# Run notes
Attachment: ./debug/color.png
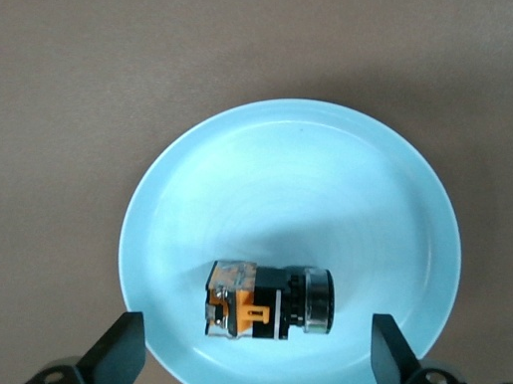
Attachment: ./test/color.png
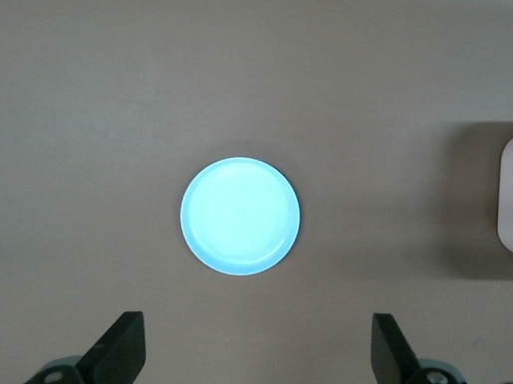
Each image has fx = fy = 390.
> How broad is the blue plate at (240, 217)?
18.8 cm
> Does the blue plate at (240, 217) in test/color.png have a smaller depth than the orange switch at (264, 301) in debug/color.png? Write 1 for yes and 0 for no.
0
